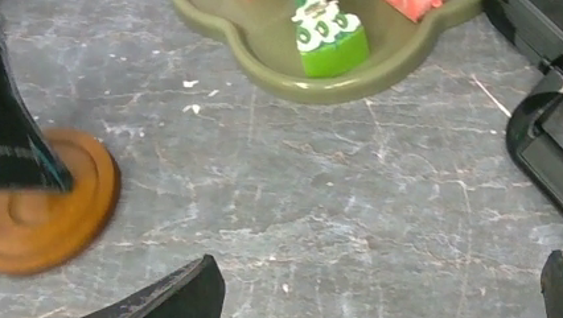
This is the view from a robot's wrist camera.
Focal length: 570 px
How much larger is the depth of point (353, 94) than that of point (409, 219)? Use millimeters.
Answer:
Around 53 mm.
